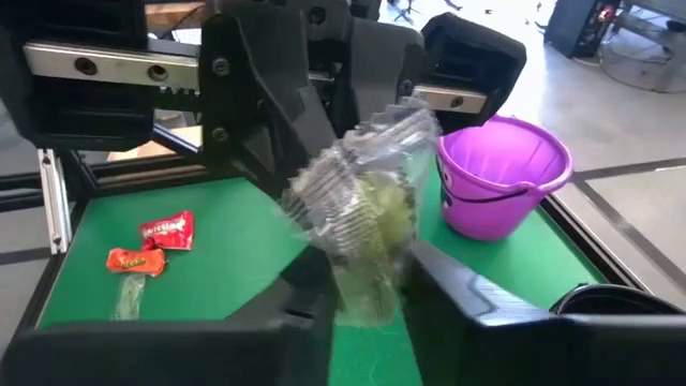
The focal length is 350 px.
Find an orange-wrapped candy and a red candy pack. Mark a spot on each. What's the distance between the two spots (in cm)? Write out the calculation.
Orange-wrapped candy: pixel (144, 262), depth ≈ 46.3 cm
Red candy pack: pixel (167, 232), depth ≈ 50.1 cm
Gap across the image ≈ 3.8 cm
Depth gap = 50.1 − 46.3 = 3.8 cm
Distance = √(gap across the image² + depth gap²) = √(3.8² + 3.8²) = 5.4 cm
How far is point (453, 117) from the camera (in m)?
0.173
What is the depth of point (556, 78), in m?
2.766
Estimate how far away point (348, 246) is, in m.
0.077
